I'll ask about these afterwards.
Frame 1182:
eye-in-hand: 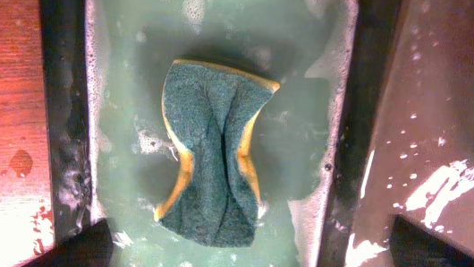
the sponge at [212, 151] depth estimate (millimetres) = 186
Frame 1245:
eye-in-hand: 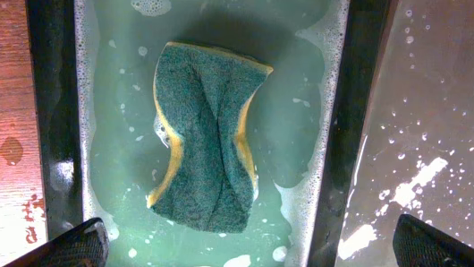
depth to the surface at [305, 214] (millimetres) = 227
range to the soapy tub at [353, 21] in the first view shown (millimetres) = 192
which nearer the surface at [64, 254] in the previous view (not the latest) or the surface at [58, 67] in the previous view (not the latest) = surface at [64, 254] in the previous view (not the latest)
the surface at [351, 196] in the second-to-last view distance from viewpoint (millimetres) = 221
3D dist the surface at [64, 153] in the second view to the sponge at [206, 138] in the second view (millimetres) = 98
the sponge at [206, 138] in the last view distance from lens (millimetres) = 185
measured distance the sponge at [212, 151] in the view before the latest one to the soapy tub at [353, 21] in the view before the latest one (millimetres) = 129
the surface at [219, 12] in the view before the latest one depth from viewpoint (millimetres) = 188
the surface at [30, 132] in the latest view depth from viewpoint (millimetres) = 204
